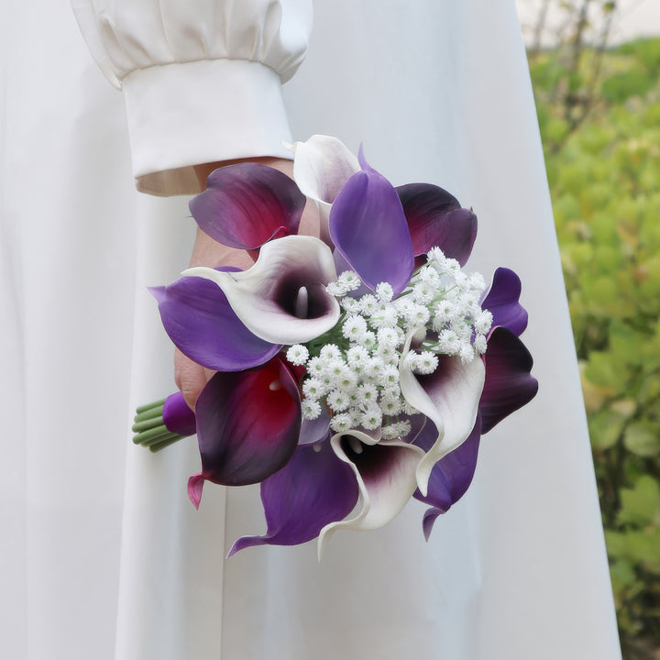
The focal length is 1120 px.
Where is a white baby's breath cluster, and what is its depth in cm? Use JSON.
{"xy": [382, 341], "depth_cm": 59.2}
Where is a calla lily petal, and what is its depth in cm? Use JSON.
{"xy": [444, 403], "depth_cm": 62.6}
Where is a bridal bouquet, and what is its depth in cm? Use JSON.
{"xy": [339, 348], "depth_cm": 61.4}
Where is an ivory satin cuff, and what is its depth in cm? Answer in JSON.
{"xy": [202, 120], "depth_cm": 74.5}
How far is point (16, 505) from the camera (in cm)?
82.1
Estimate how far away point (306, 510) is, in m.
0.650
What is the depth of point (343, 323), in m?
0.614
